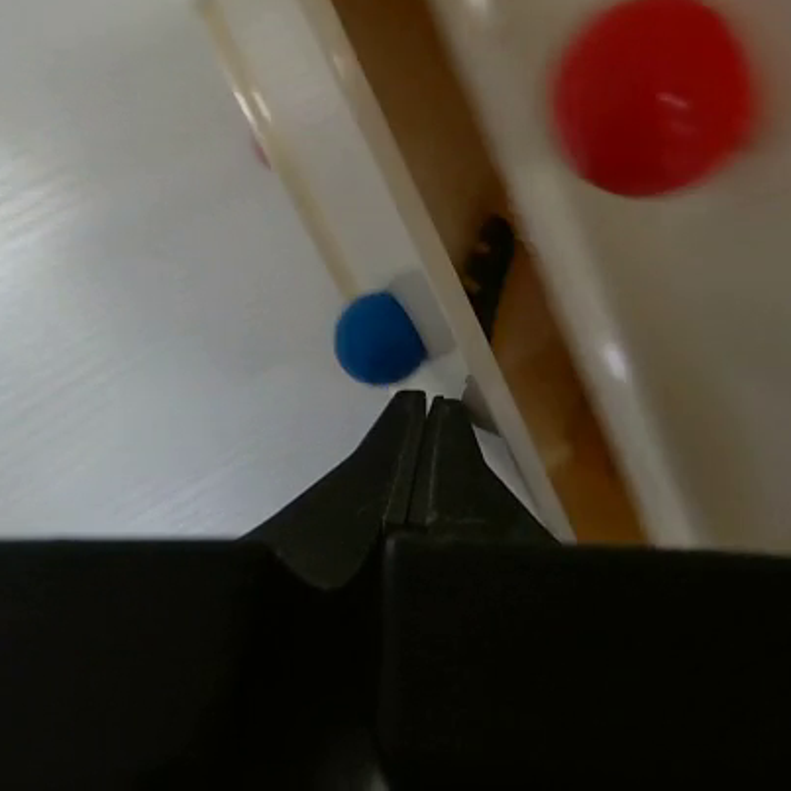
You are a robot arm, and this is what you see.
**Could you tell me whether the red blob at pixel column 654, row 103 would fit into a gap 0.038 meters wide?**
Yes.

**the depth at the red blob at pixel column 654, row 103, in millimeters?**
Roughly 68 millimeters.

